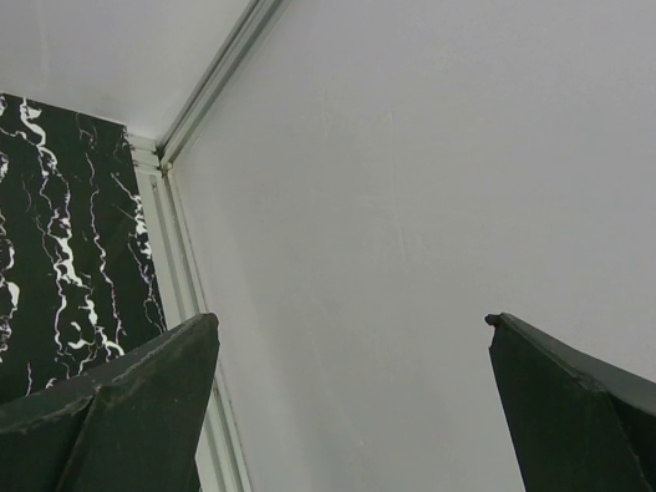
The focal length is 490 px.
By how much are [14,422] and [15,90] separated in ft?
2.254

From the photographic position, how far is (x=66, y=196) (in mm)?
593

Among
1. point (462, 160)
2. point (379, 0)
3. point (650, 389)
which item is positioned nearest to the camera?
point (650, 389)

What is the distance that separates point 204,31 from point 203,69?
0.058 m

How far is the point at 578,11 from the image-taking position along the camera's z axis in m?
0.347

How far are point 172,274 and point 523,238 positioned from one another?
0.447m

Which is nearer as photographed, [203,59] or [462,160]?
[462,160]

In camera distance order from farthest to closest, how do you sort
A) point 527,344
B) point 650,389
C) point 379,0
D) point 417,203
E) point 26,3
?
point 26,3 → point 379,0 → point 417,203 → point 527,344 → point 650,389

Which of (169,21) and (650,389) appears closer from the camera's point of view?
(650,389)

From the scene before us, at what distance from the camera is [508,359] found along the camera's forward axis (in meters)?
0.129

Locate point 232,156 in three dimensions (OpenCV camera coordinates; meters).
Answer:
(-0.127, -0.119, 0.660)

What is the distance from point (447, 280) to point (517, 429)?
0.294m

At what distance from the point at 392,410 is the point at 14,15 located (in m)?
0.577

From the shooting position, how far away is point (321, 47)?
54.7cm

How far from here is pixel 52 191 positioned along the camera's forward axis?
23.06 inches

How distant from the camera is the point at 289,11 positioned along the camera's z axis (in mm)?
593

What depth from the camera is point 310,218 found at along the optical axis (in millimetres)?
541

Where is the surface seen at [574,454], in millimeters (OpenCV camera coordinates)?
(47, 39, 88)

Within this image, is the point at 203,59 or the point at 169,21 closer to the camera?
the point at 169,21

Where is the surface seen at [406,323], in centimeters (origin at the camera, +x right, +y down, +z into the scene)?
(7.1, 7.0, 43.7)

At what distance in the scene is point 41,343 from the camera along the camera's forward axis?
0.481 meters

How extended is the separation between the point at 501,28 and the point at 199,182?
46.5cm

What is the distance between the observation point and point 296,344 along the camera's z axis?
1.774ft
